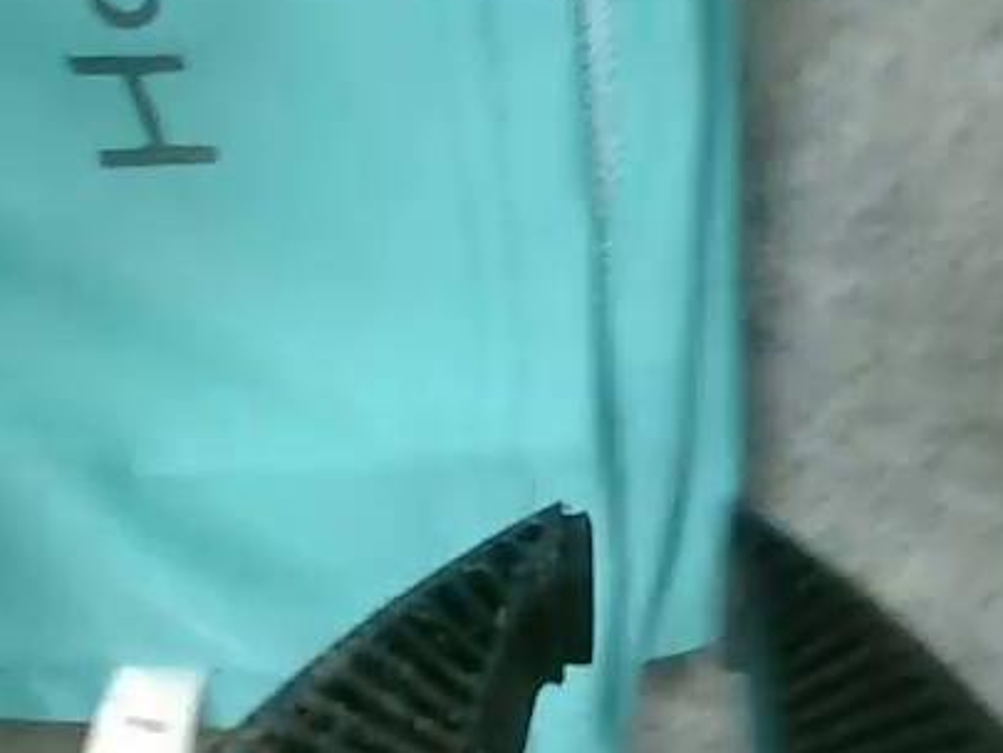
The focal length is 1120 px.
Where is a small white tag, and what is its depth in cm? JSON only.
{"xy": [134, 734], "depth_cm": 19.2}
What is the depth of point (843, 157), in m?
0.168
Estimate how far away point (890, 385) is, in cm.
17.4
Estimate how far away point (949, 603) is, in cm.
18.0
